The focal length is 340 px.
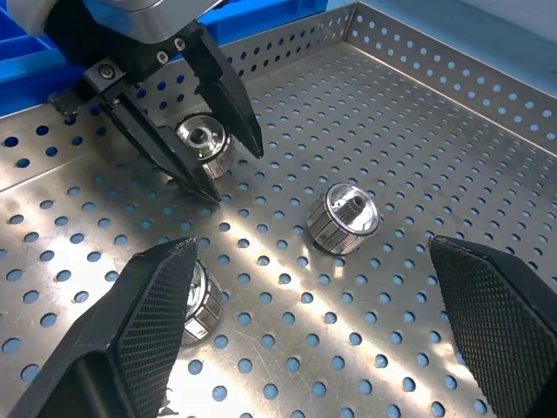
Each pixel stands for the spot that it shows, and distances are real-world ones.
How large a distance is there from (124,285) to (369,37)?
43.8 centimetres

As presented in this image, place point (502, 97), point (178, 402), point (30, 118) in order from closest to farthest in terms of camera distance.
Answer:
point (178, 402), point (30, 118), point (502, 97)

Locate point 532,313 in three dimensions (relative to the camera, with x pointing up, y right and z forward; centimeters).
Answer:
(-1.9, 4.8, 6.3)

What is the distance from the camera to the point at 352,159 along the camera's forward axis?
0.985 ft

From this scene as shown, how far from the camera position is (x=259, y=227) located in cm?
23.9

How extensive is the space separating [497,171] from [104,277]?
34.9 cm

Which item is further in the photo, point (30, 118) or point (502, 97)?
point (502, 97)

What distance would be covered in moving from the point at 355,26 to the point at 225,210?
31.9 cm

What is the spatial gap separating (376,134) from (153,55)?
22.4 centimetres

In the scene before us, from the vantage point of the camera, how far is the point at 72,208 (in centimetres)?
21.9

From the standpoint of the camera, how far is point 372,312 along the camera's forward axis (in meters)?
0.215

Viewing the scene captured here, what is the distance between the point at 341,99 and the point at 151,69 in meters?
0.222

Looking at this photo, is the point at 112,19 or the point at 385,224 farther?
the point at 385,224

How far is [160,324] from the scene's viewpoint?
3.02 inches

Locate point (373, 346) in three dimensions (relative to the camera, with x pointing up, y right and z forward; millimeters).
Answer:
(-80, 58, 202)

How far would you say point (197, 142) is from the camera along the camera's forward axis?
0.232m

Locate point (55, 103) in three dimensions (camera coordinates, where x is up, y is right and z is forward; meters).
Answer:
(0.056, -0.114, 0.176)

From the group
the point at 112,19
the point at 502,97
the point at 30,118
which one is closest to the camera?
the point at 112,19

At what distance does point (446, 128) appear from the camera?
0.357 m

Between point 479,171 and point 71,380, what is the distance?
0.355 m

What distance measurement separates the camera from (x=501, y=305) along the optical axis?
7.1 cm

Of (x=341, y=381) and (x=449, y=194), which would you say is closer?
(x=341, y=381)

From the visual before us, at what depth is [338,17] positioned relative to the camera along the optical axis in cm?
39.9
